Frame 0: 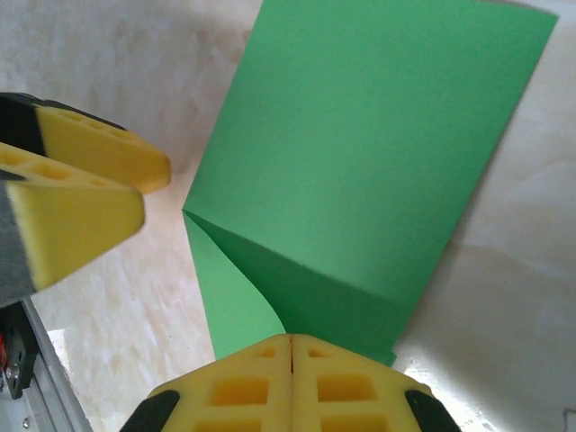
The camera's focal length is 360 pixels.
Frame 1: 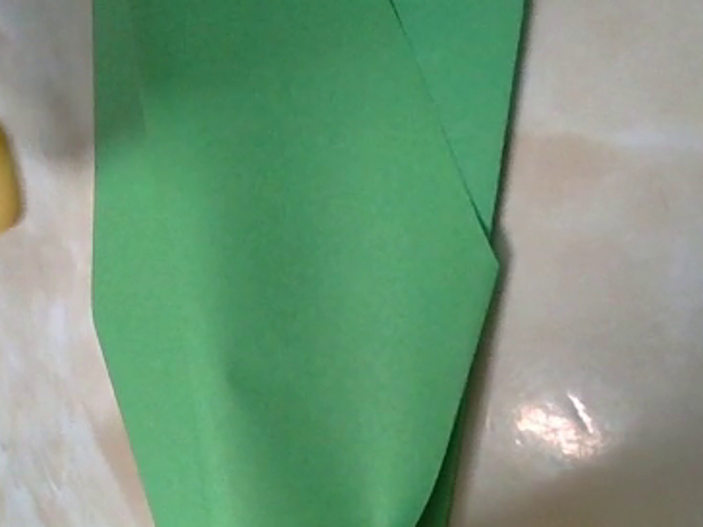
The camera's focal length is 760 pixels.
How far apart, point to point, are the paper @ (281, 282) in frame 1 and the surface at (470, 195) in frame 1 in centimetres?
3.0 cm
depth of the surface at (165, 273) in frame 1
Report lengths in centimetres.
12.6 cm
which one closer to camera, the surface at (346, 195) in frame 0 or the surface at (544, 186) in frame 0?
The surface at (544, 186) in frame 0
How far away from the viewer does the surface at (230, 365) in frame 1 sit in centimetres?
10.4 cm
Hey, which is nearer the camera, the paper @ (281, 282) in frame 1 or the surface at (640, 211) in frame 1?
The surface at (640, 211) in frame 1
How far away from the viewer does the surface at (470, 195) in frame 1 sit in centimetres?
7.6 cm
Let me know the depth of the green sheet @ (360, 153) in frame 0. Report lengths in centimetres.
11.8 cm
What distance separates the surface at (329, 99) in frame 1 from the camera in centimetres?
8.7 cm
